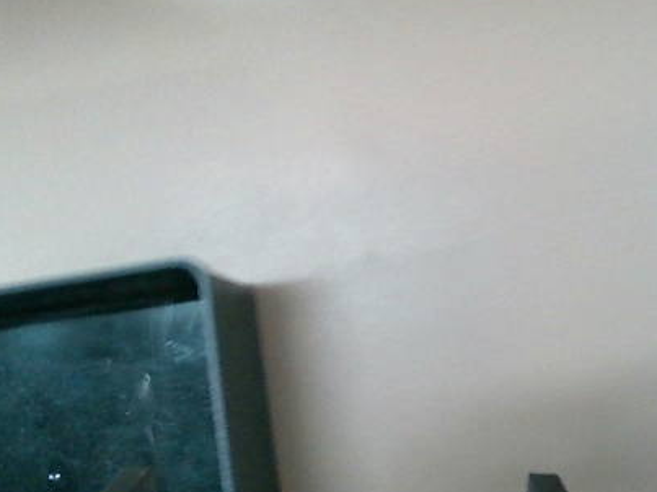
Operator: Based on this photo, what's the distance between the spot at pixel x=282, y=108 and the spot at pixel x=352, y=168? Use inches. Return JSON.
Robot: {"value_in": 2.5}
Operator: How far are the spot at pixel x=113, y=311 and the spot at pixel x=119, y=74 from each other? Use inches. Return JSON.
Robot: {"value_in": 6.5}
Operator: What is the distance between the camera and the spot at pixel x=119, y=74? Use inches. Return JSON.
Robot: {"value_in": 17.9}
Operator: Can you tell how far the spot at pixel x=282, y=108 is from the camera? Use inches. Return JSON.
Robot: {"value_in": 16.8}
Operator: How far off is the spot at pixel x=113, y=311 from whoever took this picture? Use inches. Return JSON.
Robot: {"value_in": 17.1}
Operator: How far is the spot at pixel x=352, y=168 from me, looking through this camera? Use inches. Return JSON.
Robot: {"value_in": 16.3}
